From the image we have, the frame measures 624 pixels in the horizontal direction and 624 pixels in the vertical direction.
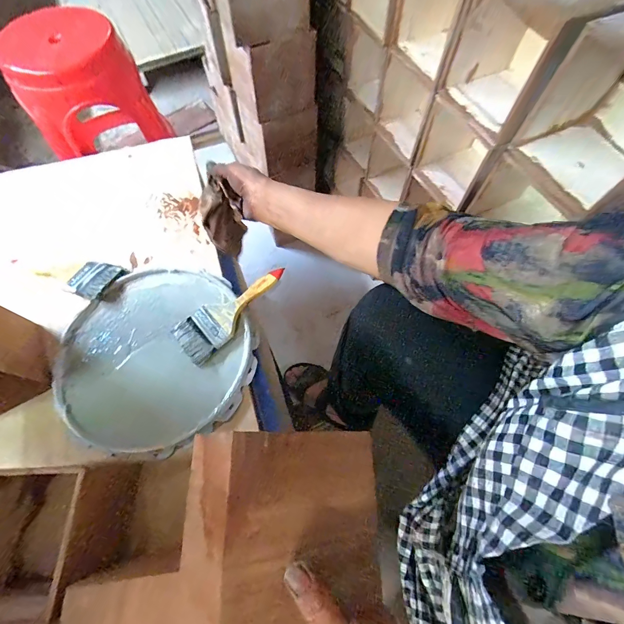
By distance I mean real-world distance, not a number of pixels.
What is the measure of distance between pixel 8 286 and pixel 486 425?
743mm

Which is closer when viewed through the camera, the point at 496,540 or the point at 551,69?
the point at 496,540

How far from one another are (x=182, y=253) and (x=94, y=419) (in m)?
0.30

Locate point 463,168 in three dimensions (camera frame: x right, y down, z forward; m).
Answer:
(0.261, -0.248, 0.557)

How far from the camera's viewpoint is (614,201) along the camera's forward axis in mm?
321

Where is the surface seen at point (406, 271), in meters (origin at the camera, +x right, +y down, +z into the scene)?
(0.096, -0.041, 0.331)

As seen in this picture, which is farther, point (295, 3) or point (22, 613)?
point (295, 3)

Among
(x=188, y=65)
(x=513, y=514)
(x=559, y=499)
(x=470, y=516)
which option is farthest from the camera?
(x=188, y=65)

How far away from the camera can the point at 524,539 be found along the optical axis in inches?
7.98

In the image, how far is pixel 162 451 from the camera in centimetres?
43.7

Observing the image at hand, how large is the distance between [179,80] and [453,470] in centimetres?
172.8

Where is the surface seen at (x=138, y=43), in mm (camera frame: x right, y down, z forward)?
(-765, -1185, 1427)

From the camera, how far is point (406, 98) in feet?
1.78

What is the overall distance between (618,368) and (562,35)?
0.30 m

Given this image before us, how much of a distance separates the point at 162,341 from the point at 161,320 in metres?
0.04

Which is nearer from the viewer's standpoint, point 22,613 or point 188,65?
point 22,613

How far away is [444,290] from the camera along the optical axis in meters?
0.31

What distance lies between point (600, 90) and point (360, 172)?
0.46 meters

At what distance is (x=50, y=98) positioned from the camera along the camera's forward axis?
810mm

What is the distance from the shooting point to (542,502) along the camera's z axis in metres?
0.21

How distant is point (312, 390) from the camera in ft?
2.30

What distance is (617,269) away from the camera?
19.7 centimetres

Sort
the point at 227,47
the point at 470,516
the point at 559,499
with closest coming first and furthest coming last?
the point at 559,499 → the point at 470,516 → the point at 227,47
